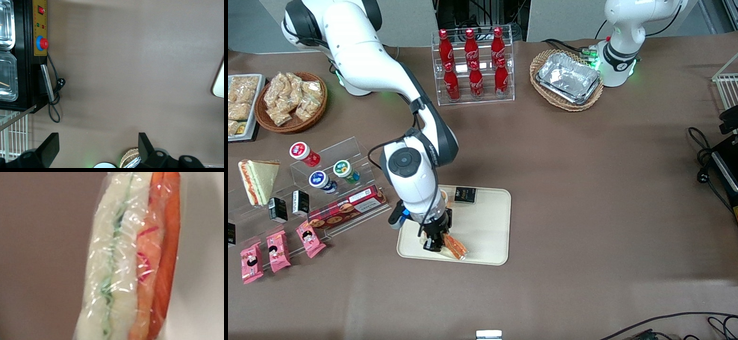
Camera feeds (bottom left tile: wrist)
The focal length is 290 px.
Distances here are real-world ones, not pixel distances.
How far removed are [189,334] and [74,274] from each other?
151mm

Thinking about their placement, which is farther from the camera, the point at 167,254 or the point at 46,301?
the point at 46,301

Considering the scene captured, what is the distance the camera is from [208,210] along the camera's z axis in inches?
10.41

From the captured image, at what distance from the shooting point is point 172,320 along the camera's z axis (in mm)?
324

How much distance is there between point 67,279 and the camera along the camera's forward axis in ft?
1.171

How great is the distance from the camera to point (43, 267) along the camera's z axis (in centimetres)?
36.3

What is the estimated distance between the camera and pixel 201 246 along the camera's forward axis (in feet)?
0.916

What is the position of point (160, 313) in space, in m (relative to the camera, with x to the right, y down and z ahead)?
(0.024, 0.028, 0.142)

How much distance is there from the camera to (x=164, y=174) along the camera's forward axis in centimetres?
17.0

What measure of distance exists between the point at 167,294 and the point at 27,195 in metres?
0.241

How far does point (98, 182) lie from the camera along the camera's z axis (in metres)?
0.297

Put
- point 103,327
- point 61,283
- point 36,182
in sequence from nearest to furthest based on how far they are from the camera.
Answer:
point 103,327 < point 36,182 < point 61,283

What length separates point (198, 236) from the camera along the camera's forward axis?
277 mm

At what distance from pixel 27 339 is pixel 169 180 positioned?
334 millimetres

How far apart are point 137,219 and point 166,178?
0.116 ft

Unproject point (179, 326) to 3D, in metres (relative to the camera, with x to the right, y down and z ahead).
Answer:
(0.077, 0.080, 0.324)

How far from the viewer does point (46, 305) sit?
384 mm

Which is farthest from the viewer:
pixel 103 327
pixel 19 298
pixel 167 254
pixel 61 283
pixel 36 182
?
pixel 19 298

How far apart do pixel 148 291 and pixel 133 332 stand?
22 mm

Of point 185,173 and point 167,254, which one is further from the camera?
point 185,173

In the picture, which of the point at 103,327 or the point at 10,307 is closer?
the point at 103,327

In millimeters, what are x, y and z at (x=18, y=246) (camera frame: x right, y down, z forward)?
(-114, -12, 366)
